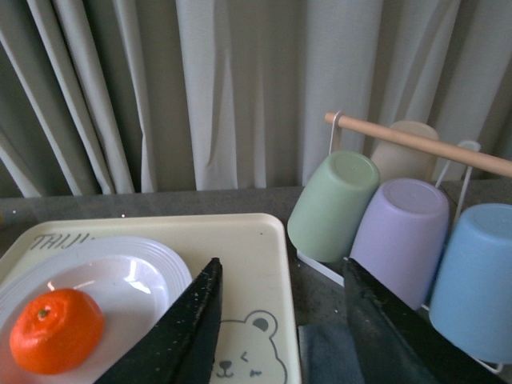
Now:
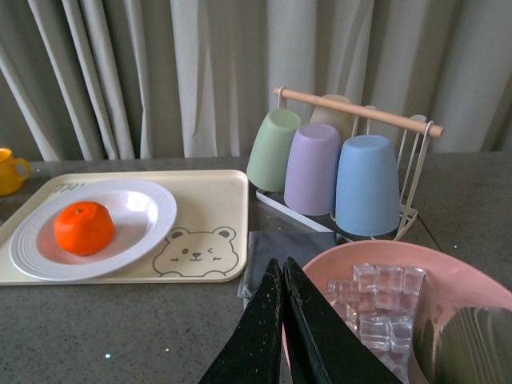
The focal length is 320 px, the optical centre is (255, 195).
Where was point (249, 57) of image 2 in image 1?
[280, 64]
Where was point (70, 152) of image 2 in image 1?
[55, 186]
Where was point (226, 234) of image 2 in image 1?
[264, 325]
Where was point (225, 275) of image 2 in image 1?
out of view
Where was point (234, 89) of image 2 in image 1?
[260, 106]
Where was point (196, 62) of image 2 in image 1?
[211, 75]
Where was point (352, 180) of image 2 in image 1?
[480, 283]
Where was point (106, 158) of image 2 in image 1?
[99, 192]
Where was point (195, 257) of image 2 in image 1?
[224, 370]
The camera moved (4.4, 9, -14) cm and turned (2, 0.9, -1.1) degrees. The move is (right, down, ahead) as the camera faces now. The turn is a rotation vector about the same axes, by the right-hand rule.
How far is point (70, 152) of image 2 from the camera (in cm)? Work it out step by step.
Match in image 1: (55, 186)
Lens distortion: small
Without the rotation = (55, 186) rotated by (-2, -0.9, 1.1) degrees = (48, 193)
Shift in y = 193 − 152 = 41 px
Pixels from centre = 193 − 195 = -2 px
Depth = (focal length × move down − pixels from centre × move ahead) / shift = (320 × 9 − (-2) × (-14)) / 41 = (2880 − 28) / 41 = 2852 / 41 = 69.6 cm
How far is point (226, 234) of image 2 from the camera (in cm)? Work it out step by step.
Match in image 1: (264, 325)
Lens distortion: small
Without the rotation = (264, 325) rotated by (-2, -0.9, 1.1) degrees = (256, 338)
Shift in y = 338 − 234 = 104 px
Pixels from centre = 338 − 195 = 143 px
Depth = (focal length × move down − pixels from centre × move ahead) / shift = (320 × 9 − 143 × (-14)) / 104 = (2880 − (-2002)) / 104 = 4882 / 104 = 46.9 cm
